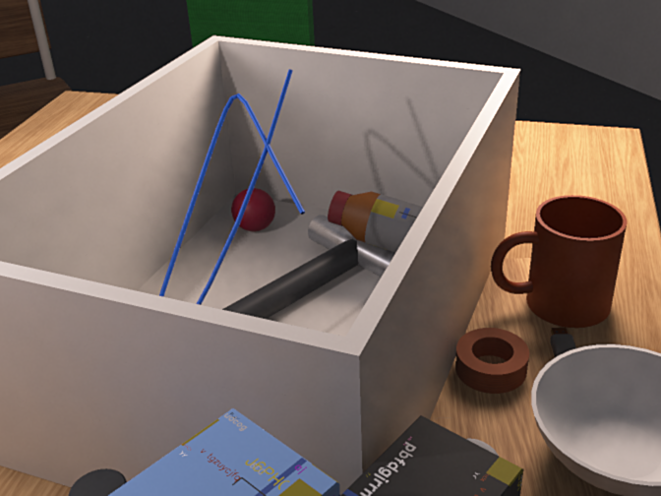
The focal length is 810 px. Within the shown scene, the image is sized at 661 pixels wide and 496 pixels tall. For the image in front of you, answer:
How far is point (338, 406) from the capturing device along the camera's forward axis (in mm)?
406

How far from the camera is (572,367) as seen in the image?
0.572 meters

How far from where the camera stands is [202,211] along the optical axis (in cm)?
80.8

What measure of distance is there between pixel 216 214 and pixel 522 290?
0.330 m

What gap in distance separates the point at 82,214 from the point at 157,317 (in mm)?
245

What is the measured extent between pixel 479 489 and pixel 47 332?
0.253 meters

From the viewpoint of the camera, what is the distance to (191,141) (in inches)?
30.14

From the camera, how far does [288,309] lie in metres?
0.692

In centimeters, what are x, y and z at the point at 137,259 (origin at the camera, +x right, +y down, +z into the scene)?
(-16.9, 1.0, 71.6)

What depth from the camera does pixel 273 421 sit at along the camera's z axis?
0.431 m

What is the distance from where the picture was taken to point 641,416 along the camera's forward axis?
563 millimetres

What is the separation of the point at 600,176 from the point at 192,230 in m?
0.446

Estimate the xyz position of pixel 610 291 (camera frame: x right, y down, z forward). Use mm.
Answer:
(230, 36, 651)

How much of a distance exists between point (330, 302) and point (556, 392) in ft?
0.708

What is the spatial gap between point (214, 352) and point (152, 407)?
0.233 ft

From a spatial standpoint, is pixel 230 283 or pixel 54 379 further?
pixel 230 283

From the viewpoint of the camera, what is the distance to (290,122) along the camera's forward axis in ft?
2.610

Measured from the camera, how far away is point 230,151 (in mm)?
841

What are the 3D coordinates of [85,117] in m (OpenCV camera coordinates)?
(-0.189, -0.100, 0.633)
